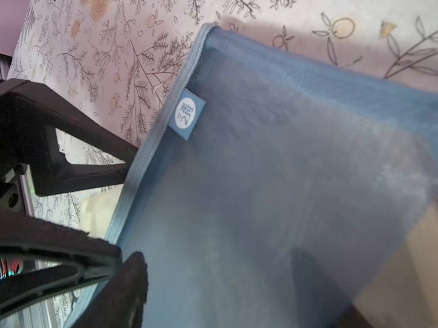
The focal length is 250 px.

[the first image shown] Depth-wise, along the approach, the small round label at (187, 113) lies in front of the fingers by 6.5 cm.
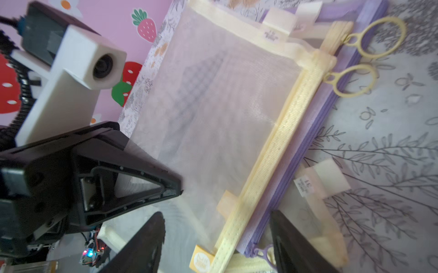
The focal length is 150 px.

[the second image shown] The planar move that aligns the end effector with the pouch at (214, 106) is 0.3 cm left and 5.1 cm up.
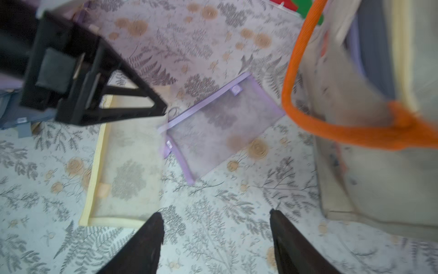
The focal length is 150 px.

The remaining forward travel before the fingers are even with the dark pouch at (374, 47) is 13.3 cm.
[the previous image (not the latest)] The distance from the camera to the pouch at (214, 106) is 12.4 cm.
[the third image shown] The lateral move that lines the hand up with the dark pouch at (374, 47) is 17.6 cm right.
